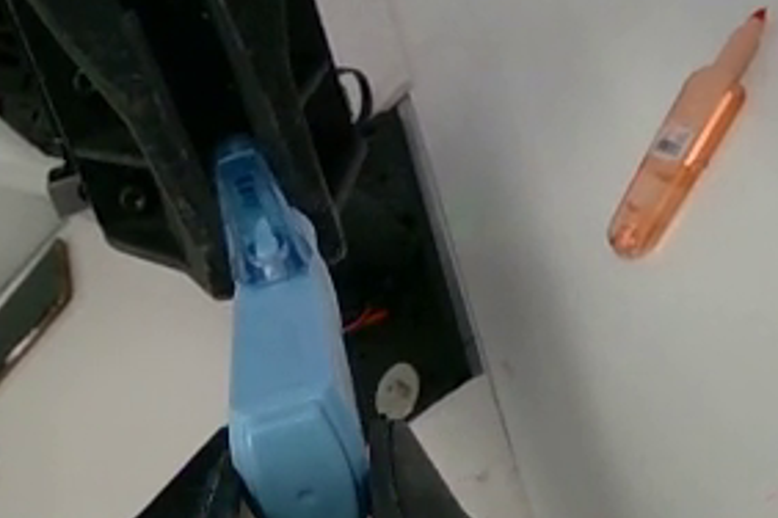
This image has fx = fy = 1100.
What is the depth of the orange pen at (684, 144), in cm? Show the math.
Actual span: about 11.6 cm
Edges: (623, 254), (761, 9)
Span in the image = sqrt((761 - 623)^2 + (254 - 9)^2) = 281 px
Distance = focal length * actual span / span in the image = 1100 * 11.6 / 281 = 45.4 cm
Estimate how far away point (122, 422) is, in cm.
74.8
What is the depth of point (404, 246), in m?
0.560
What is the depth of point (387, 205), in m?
0.576
